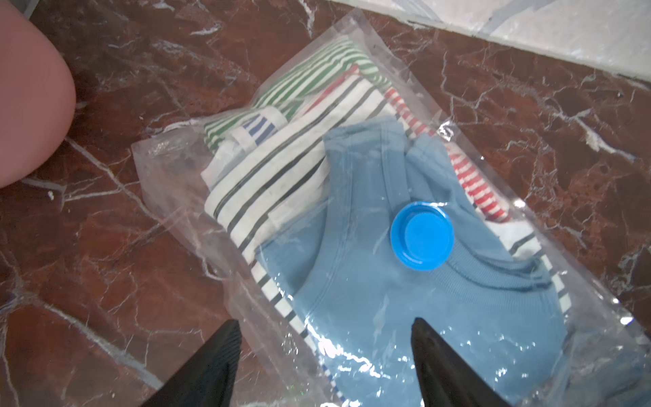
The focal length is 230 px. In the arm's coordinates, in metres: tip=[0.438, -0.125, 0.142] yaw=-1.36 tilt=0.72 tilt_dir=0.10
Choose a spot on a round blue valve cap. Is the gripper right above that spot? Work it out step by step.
Round blue valve cap: pixel (421, 226)
Spot straight below the gripper: (313, 298)
Offset right in the image ≈ 0.086 m
Offset up in the image ≈ 0.051 m
Image right, in the arm's axes = (cos(yaw), sin(yaw)) = (cos(-1.36), sin(-1.36)) = (0.209, -0.978)
Image up, in the arm's axes = (-sin(yaw), cos(yaw)) = (0.978, 0.209)
Move = offset right × image right + offset up × image up = 0.086 × (0.209, -0.978) + 0.051 × (0.978, 0.209) = (0.068, -0.073) m
Target = tip + move = (0.438, -0.125) + (0.068, -0.073) = (0.506, -0.198) m
Distance to move = √(0.068² + (-0.073)²) = 0.100 m
Lined up (within 0.02 m)? 0.100 ≥ 0.02, so no
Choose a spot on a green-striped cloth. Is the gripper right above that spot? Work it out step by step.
Green-striped cloth: pixel (340, 54)
Spot straight below the gripper: (313, 298)
Offset right in the image ≈ 0.028 m
Offset up in the image ≈ 0.232 m
Image right, in the arm's axes = (cos(yaw), sin(yaw)) = (cos(-1.36), sin(-1.36)) = (0.209, -0.978)
Image up, in the arm's axes = (-sin(yaw), cos(yaw)) = (0.978, 0.209)
Move = offset right × image right + offset up × image up = 0.028 × (0.209, -0.978) + 0.232 × (0.978, 0.209) = (0.233, 0.021) m
Target = tip + move = (0.438, -0.125) + (0.233, 0.021) = (0.671, -0.104) m
Distance to move = √(0.233² + 0.021²) = 0.234 m
Lined up (within 0.02 m)? 0.234 ≥ 0.02, so no
